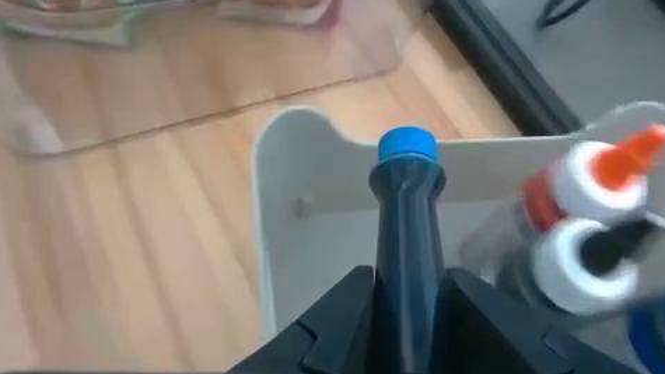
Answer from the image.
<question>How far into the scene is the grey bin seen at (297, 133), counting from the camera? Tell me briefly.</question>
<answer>Approximately 6.8 inches.</answer>
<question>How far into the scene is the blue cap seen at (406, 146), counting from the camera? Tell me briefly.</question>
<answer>Approximately 4.5 inches.</answer>
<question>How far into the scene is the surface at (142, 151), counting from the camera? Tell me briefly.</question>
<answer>Approximately 9.2 inches.</answer>
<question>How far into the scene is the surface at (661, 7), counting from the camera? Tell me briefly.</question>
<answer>Approximately 72.6 inches.</answer>
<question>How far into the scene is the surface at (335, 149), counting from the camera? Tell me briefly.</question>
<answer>Approximately 7.4 inches.</answer>
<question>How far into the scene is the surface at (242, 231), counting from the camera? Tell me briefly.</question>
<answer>Approximately 8.7 inches.</answer>
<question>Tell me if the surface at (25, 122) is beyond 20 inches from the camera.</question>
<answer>No</answer>
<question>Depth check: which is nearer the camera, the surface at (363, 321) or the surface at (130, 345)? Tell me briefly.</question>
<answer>Looks like the surface at (363, 321).</answer>
